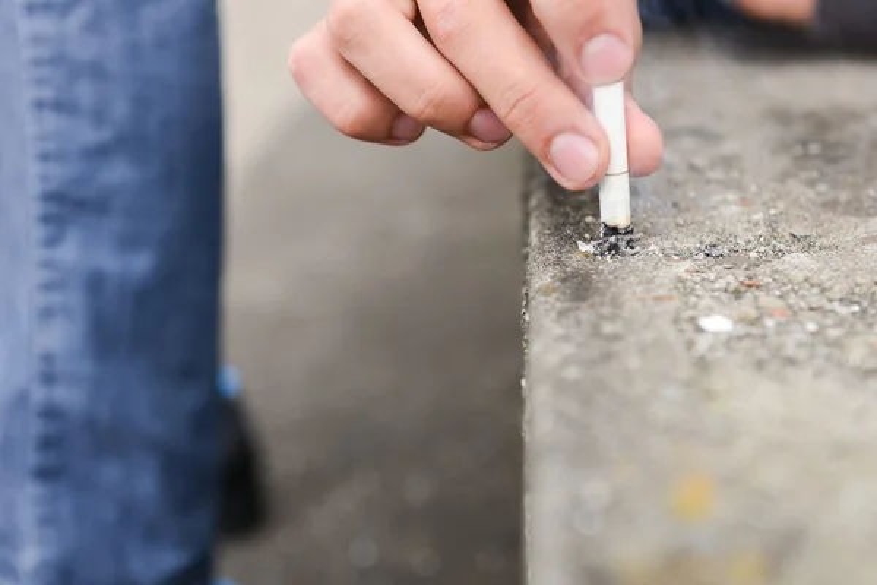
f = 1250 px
Q1. Depth-wise, which is further back, the cigarette butt or the dark shoe?
A1. The dark shoe.

Q2. How far is the dark shoe @ (240, 467) to the cigarette butt @ (617, 157)?
A2. 0.360 m.

